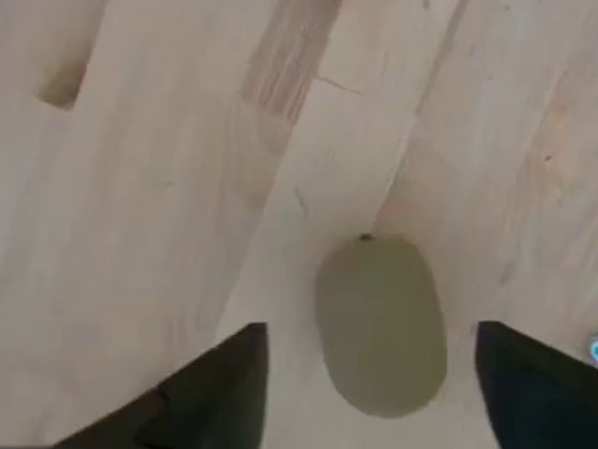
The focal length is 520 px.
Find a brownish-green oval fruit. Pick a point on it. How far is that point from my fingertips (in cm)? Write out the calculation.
Where the fingertips would meet: pixel (369, 341), depth ≈ 10.9 cm
Brownish-green oval fruit: pixel (380, 316), depth ≈ 19.1 cm
Forward = object depth - fingertip depth = 19.1 - 10.9 = 8.2 cm
Right of the fingertips ≈ 1.2 cm
Down from the fingertips ≈ 0.5 cm
Distance = sqrt(forward^2 + right^2 + down^2) = sqrt(8.2^2 + 1.2^2 + 0.5^2) = 8.3 cm
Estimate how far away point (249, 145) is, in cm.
22.8
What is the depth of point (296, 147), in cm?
22.6
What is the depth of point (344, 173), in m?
0.226
